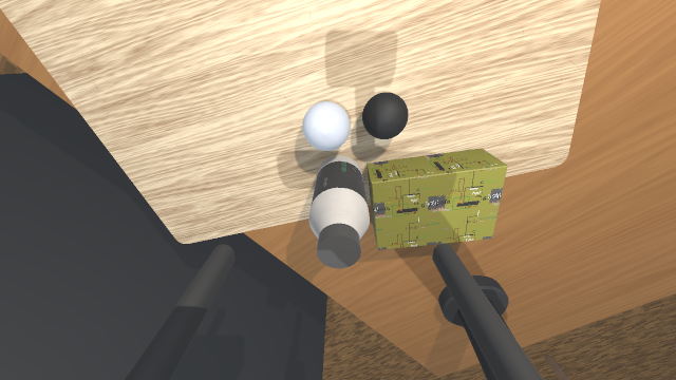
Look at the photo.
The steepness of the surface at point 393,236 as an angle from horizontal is 0 degrees.
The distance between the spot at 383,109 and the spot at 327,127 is 0.047 m.
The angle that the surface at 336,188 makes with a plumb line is 0 degrees.
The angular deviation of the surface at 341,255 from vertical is 90 degrees.
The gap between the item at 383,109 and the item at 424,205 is 0.031 m.
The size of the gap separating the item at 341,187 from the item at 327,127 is 0.016 m.
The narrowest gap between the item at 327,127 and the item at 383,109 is 0.011 m.
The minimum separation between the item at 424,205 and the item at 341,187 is 0.006 m.
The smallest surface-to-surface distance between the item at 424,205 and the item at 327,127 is 0.038 m.
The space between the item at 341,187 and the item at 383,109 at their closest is 0.035 m.
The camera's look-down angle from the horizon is 61 degrees.
